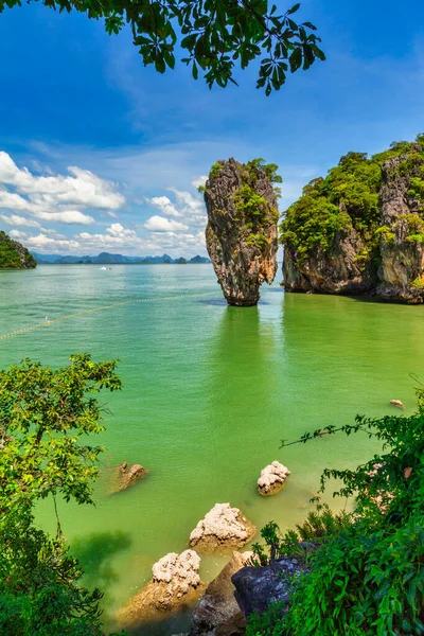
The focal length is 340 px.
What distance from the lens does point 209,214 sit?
137 ft

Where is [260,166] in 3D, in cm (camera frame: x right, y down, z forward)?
(565, -1771, 3988)

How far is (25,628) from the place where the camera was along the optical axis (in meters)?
3.39

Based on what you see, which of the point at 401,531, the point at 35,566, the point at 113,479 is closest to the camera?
the point at 401,531

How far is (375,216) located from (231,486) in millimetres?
46498

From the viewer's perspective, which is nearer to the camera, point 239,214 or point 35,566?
point 35,566

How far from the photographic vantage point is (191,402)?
16297 mm

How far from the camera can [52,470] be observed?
5066 mm

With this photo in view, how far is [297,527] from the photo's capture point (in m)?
7.48

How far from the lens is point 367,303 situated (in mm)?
44812

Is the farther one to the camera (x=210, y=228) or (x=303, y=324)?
(x=210, y=228)

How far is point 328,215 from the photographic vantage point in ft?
157

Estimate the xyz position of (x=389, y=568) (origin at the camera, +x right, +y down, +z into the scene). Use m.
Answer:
(1.01, 1.42, 1.93)

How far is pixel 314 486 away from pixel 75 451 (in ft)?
23.6

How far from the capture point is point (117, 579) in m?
7.12

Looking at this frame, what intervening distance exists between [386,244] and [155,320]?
28.7 meters

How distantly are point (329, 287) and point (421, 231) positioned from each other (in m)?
17.7

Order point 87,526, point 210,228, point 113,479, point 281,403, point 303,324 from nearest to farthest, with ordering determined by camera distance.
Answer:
1. point 87,526
2. point 113,479
3. point 281,403
4. point 303,324
5. point 210,228

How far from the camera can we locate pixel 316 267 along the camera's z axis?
174 ft

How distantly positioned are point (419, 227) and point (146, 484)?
130ft

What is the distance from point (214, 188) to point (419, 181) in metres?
23.3

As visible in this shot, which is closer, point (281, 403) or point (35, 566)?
point (35, 566)

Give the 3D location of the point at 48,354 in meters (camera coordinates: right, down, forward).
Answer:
(-11.38, 2.54, 23.64)
